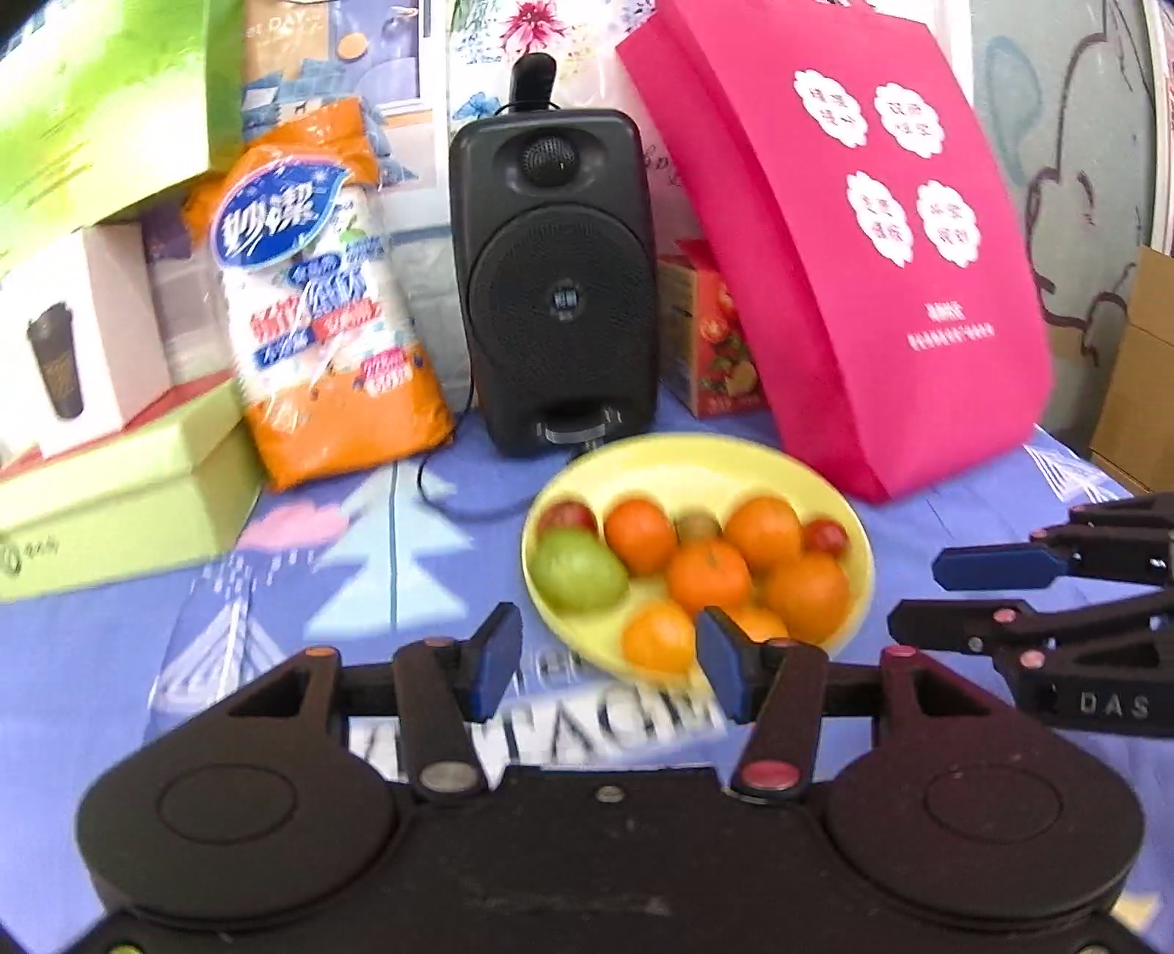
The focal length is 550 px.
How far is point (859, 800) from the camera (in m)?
0.051
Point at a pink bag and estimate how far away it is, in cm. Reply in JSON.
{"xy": [866, 243], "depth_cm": 30.4}
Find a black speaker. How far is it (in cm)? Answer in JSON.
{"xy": [555, 279], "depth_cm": 31.5}
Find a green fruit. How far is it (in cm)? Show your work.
Pixel: (577, 569)
Edges: (541, 535), (608, 610)
Apparent size = √((608 - 541)² + (610 - 535)²) = 101 px
Real size ≈ 4.6 cm
Depth = focal length × real size / apparent size = 550 × 4.6 / 101 = 25.0 cm
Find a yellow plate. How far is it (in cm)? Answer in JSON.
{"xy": [705, 459], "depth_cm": 34.4}
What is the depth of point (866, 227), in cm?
30.5
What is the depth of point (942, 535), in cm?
29.4
